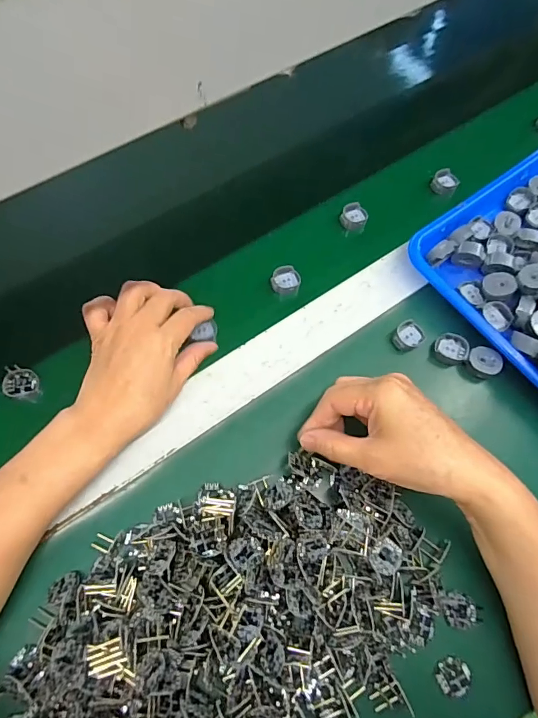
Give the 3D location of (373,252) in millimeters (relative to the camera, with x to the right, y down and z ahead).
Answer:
(114, -118, 484)

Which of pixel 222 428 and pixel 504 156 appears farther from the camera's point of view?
pixel 504 156

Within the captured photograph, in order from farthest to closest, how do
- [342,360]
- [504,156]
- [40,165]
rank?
[504,156] > [342,360] > [40,165]

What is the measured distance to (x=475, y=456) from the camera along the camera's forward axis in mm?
291

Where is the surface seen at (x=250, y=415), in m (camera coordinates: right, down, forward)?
(-0.017, 0.049, 0.381)

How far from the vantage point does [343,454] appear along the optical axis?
0.32 meters

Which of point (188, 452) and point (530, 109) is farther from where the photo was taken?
point (530, 109)

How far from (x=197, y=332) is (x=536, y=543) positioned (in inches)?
11.85

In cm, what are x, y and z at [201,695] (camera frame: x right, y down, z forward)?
(-4.7, 23.2, 30.4)

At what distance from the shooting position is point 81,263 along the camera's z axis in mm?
811

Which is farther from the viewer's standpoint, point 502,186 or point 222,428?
point 502,186

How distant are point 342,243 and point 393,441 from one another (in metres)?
0.26

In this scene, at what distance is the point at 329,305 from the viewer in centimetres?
42.6

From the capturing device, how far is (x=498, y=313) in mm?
416

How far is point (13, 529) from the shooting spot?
0.948 feet

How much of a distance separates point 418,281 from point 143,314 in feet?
0.88

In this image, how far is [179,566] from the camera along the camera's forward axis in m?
0.32

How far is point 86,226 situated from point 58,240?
0.06 m

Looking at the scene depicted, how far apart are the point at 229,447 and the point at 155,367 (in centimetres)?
9.4

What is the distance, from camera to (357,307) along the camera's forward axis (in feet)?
1.39

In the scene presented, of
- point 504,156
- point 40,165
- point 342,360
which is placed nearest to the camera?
point 40,165

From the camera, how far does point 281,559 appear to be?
1.043 feet

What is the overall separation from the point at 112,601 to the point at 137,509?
65 millimetres
